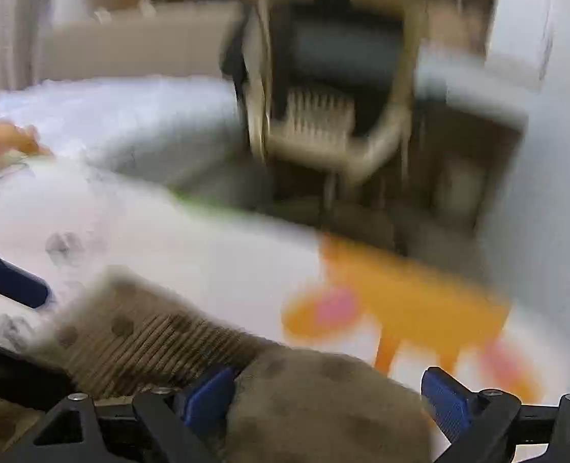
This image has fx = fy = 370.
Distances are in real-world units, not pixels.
Can you measure point 522,274 to point 430,227? Round it. Reply in plain English. Around 71 centimeters, point to point.
depth check: point 465,268 vs point 522,274, which is farther
Reply in plain English. Probably point 465,268.
Let me know the depth of point 190,461. Round it. Reply in plain English. Around 6 centimeters.
